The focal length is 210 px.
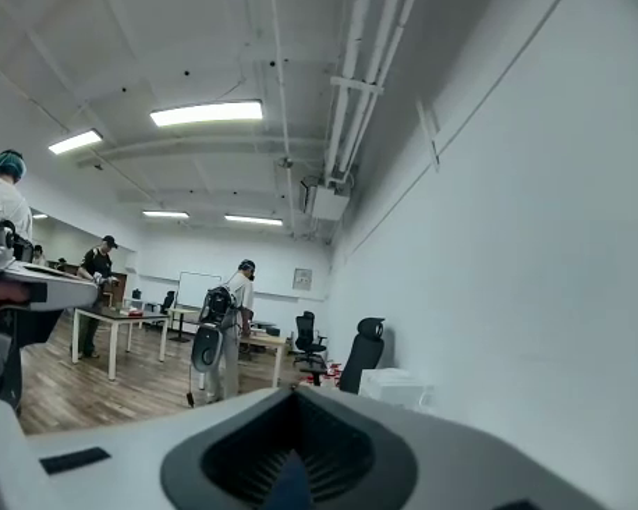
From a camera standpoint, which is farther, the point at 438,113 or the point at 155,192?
the point at 155,192

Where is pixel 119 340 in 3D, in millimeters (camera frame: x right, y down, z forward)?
(-3839, 1551, 2762)

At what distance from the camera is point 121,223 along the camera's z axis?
418.7 centimetres

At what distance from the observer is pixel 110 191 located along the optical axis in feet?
12.322

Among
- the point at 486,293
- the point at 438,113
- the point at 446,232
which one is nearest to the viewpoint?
the point at 486,293

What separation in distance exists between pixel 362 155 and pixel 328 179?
0.669m

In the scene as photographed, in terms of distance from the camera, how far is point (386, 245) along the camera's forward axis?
195.2 centimetres

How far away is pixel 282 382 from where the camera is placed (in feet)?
9.151

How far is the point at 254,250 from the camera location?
203.32 inches

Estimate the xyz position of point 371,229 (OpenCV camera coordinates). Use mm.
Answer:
(613, -307, 2473)

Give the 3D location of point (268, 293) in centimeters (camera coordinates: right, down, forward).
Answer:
(-125.9, 94.3, 503.1)

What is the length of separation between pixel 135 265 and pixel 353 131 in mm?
6351

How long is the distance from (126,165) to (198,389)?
4467mm

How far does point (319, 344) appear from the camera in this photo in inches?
163.76

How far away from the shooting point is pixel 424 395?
34.41 inches

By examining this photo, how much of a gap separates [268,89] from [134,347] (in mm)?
4564

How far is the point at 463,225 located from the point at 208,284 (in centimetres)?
525.8

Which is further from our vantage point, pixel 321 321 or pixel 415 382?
pixel 321 321

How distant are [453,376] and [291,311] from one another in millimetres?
4545

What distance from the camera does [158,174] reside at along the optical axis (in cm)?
357.4

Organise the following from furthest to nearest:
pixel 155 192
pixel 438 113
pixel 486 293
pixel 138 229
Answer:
pixel 138 229 > pixel 155 192 > pixel 438 113 > pixel 486 293

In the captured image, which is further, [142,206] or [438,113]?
[142,206]

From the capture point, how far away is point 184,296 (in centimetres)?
467.7
